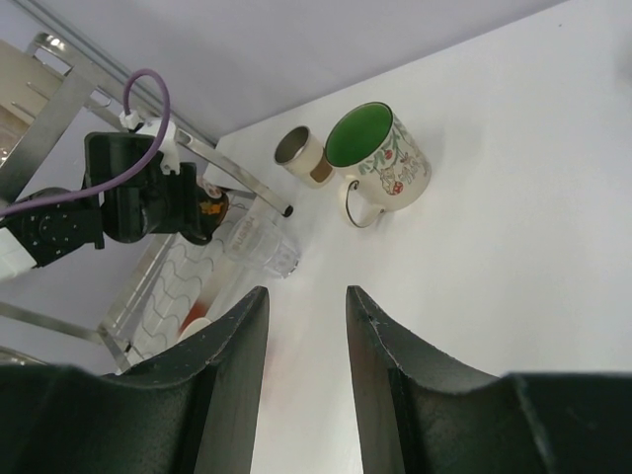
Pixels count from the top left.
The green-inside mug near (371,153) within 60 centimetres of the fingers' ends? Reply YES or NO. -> YES
